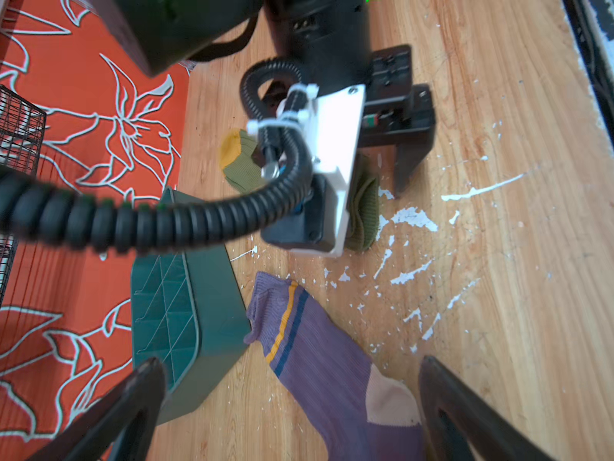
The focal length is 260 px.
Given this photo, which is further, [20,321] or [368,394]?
[20,321]

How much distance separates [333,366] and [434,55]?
0.28m

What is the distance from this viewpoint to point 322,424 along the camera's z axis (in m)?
0.25

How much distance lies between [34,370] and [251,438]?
0.46 meters

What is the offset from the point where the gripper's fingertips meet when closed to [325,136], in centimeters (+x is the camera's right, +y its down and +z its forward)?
(1.8, -9.8, 5.2)

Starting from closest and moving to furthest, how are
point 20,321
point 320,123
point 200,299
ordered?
point 320,123 < point 200,299 < point 20,321

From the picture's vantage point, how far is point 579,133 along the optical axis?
0.17 metres

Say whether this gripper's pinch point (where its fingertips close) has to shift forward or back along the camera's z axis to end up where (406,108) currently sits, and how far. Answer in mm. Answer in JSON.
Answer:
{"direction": "forward", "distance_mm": 54}

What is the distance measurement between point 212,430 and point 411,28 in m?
0.54

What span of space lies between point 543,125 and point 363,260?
0.15 metres

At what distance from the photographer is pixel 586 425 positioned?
0.497ft

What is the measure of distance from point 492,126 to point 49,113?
30.59 inches

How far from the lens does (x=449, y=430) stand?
3.36 inches

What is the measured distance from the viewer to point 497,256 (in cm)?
18.6

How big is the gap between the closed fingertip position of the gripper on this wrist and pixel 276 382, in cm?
24.9

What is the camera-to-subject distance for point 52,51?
52.3 cm

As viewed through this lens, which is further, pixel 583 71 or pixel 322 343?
pixel 322 343

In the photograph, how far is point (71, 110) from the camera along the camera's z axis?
53.8 cm

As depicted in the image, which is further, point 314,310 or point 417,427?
point 314,310

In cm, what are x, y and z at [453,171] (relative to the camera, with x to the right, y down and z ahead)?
(11.5, -4.3, 21.2)

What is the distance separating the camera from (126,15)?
0.08m

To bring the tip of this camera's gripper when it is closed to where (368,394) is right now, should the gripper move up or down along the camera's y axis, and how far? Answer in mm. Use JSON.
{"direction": "down", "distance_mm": 76}

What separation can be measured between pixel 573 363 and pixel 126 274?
2.333ft

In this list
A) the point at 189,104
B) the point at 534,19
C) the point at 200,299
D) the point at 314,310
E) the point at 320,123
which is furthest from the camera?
the point at 189,104

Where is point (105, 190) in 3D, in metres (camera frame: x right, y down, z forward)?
(-0.475, -0.088, 0.570)

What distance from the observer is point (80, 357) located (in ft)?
1.64

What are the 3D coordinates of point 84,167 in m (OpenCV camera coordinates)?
(-0.507, -0.134, 0.545)
